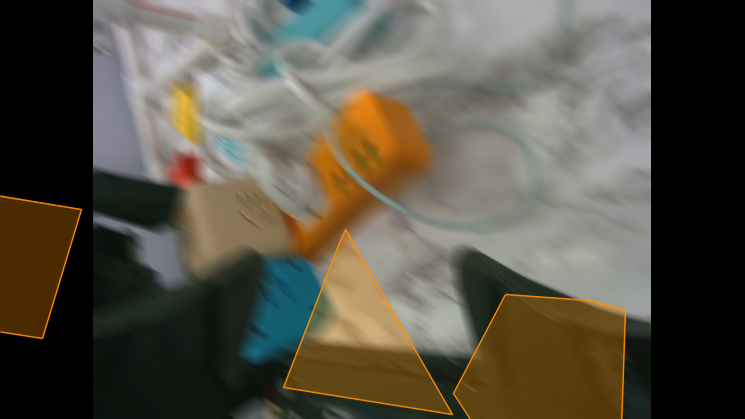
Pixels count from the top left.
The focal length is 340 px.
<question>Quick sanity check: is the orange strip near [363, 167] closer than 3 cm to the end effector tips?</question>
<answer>no</answer>
